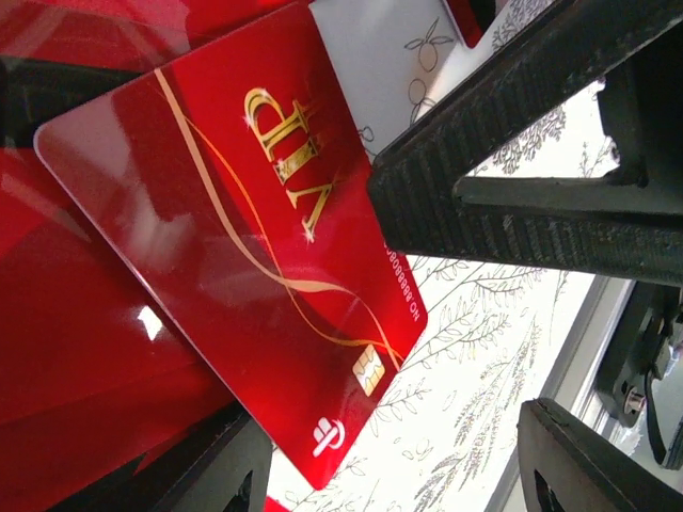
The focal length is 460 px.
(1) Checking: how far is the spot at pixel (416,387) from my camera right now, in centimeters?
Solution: 13.4 centimeters.
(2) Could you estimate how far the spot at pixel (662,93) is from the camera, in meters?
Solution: 0.086 meters.
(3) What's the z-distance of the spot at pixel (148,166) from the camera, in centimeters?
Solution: 7.4 centimeters.
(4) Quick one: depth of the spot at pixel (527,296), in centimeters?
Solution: 16.6 centimeters.
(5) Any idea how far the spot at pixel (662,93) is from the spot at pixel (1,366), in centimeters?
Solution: 12.2 centimeters.
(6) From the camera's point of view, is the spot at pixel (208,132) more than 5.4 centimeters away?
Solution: Yes.
